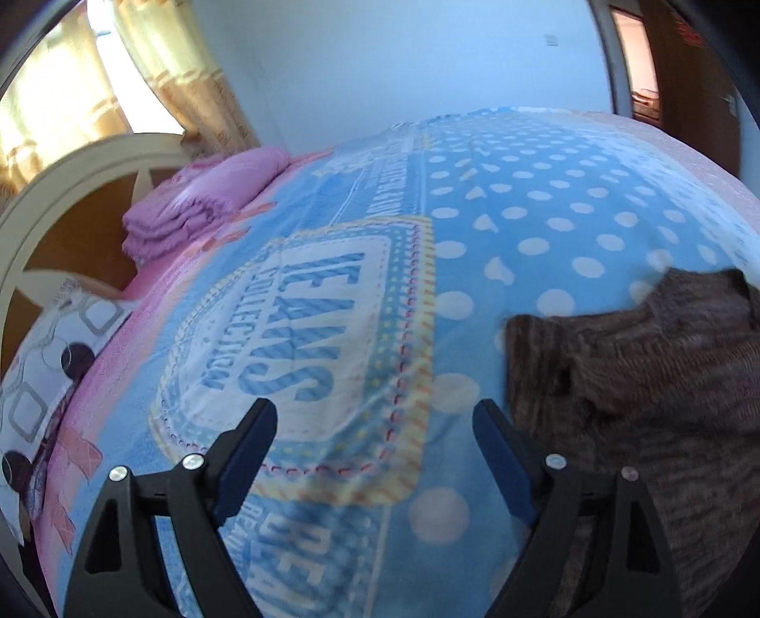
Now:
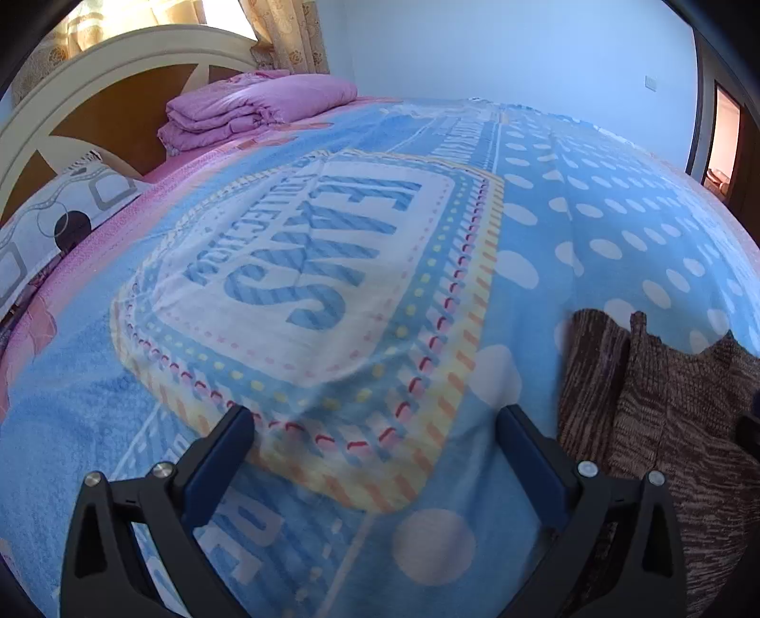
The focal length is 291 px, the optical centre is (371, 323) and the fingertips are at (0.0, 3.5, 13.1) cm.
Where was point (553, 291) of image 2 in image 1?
[487, 309]
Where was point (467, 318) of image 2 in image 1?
[420, 358]
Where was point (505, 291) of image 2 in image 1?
[446, 328]
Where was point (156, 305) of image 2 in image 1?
[189, 414]
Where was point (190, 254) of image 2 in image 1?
[199, 365]
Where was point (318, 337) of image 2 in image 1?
[320, 405]
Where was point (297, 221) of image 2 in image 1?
[277, 317]
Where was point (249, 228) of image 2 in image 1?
[240, 332]
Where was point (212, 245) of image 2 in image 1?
[215, 353]
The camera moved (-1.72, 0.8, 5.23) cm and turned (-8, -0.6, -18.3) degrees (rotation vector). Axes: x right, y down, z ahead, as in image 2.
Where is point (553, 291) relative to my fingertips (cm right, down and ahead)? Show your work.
In image 1: (487, 309)
Lens distortion: too large to triangulate
Estimated depth ≈ 14.4 cm
Right of the camera ≈ 10.5 cm
Down from the camera ≈ -1.9 cm
Offset = (right, down, depth) - fingertips = (10.5, -1.9, 14.4) - (0.0, 3.5, 13.1) = (10.5, -5.4, 1.3) cm
Between the fingers? no
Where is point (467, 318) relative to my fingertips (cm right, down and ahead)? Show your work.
In image 1: (420, 358)
Lens distortion: small
With the camera's turn undone = (420, 358) rotated by (8, 0.6, 18.3) degrees = (416, 332)
Parallax in x = 416 - 467 = -51 px
Pixels from centre = 416 - 371 = 45 px
Depth = (focal length × move right - pixels from centre × move ahead) / parallax = (291 × (-1.72) - 45 × 5.23) / (-51) = (-500.52 - 235.35) / (-51) = -735.87 / (-51) = 14.4 cm
Right of the camera ≈ 5.0 cm
Down from the camera ≈ -0.3 cm
Offset = (right, down, depth) - fingertips = (5.0, -0.3, 14.4) - (0.0, 3.5, 13.1) = (5.0, -3.8, 1.3) cm
Between the fingers? no
